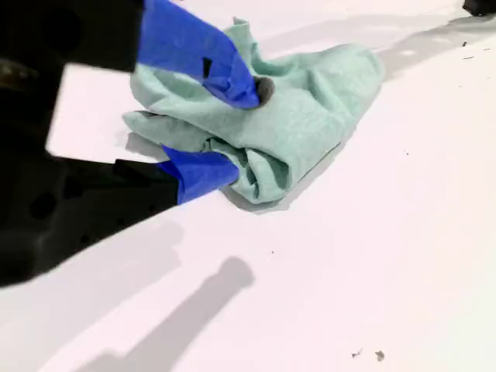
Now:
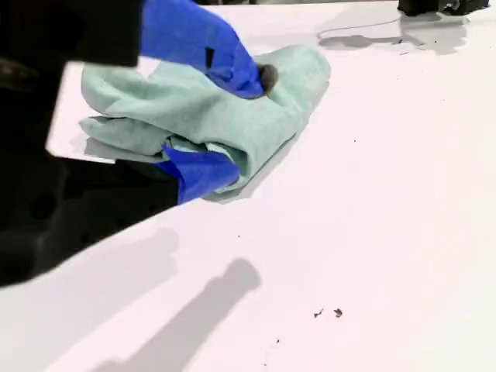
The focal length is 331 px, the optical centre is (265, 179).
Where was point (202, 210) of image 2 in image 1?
[233, 219]
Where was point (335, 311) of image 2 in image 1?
[376, 353]
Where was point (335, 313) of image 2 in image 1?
[376, 356]
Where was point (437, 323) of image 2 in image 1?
out of view
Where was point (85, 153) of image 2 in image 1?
[127, 147]
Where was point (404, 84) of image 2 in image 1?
[467, 93]
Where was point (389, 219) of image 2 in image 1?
[444, 249]
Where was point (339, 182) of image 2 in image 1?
[386, 199]
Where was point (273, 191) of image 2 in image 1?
[312, 203]
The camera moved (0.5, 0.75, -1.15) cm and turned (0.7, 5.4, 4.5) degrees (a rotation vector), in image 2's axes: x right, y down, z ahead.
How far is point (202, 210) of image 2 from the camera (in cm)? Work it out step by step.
Match in image 1: (233, 219)
Lens distortion: small
Corrected for the turn = (233, 219) rotated by (-0.7, -5.4, -4.5) degrees = (205, 227)
Shift in y = 227 - 210 = 17 px
Pixels from centre = 227 - 179 = 48 px
Depth = (focal length · move down - pixels from centre · move ahead) / shift = (331 · 0.75 - 48 · (-1.15)) / 17 = (248.25 - (-55.2)) / 17 = 303.45 / 17 = 17.8 cm
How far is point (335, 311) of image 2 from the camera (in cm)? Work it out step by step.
Match in image 1: (376, 353)
Lens distortion: too large to triangulate
Depth ≈ 13.0 cm
